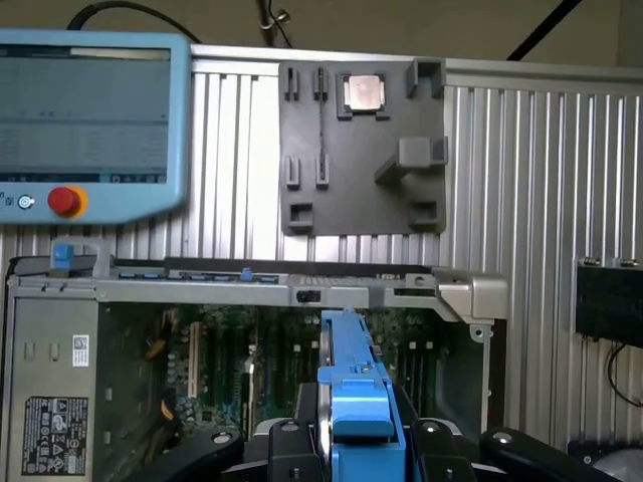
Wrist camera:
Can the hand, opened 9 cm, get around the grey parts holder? nope
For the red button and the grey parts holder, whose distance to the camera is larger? the grey parts holder
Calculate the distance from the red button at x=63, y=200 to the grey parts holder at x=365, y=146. ~34.8 cm
